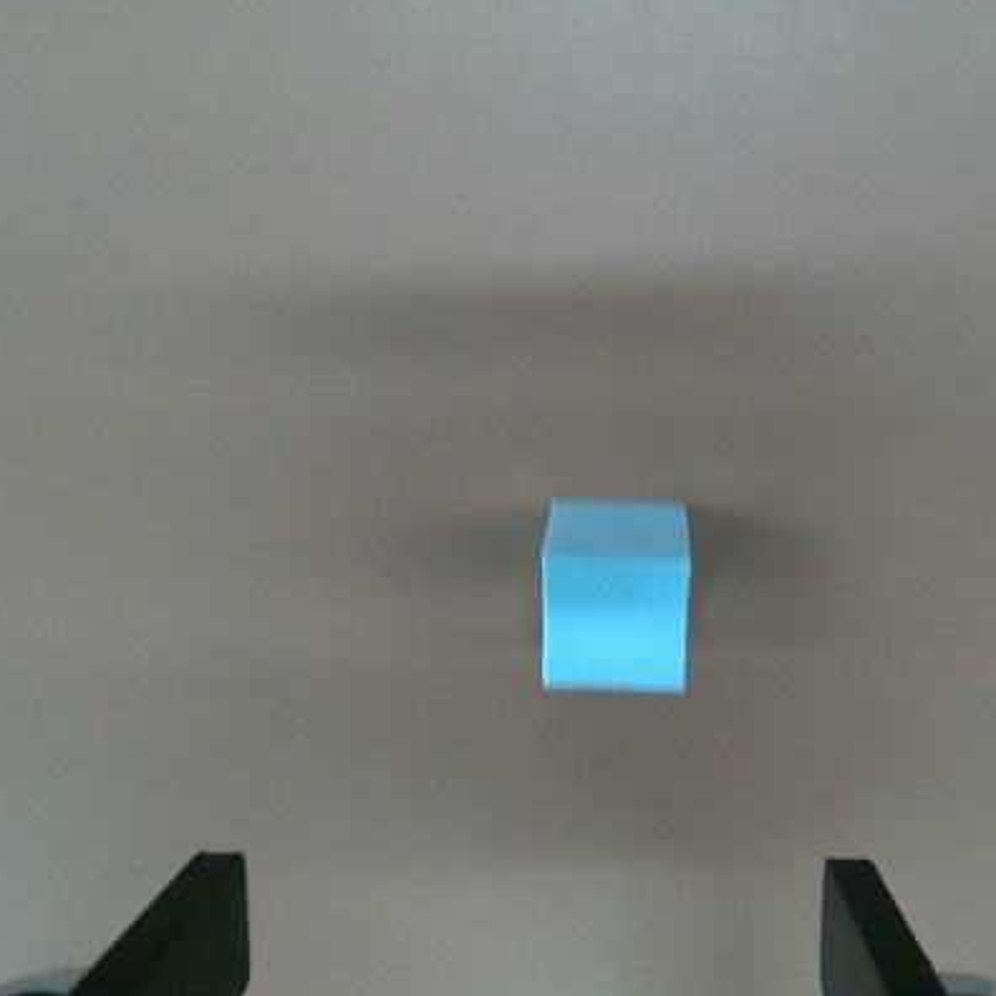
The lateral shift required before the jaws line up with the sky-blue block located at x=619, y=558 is 1.7 cm right.
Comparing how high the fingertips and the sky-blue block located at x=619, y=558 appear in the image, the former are lower.
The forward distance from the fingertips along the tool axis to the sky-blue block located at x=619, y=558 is 22.5 cm.
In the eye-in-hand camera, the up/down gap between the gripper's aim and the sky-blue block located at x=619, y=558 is 2.3 cm up.
